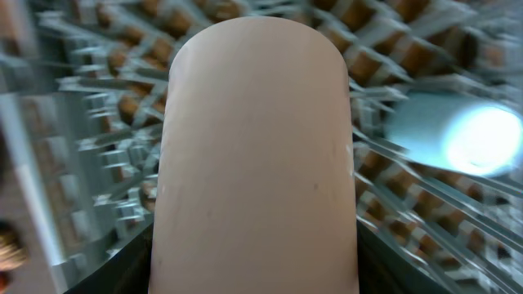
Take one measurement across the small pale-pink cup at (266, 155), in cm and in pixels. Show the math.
Real span ≈ 6.5 cm
Opposite edges: (161, 155), (352, 155)
Span in the image = 352 - 161 = 191 px
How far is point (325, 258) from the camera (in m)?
0.073
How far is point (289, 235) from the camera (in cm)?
7.0
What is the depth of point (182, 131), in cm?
8.2
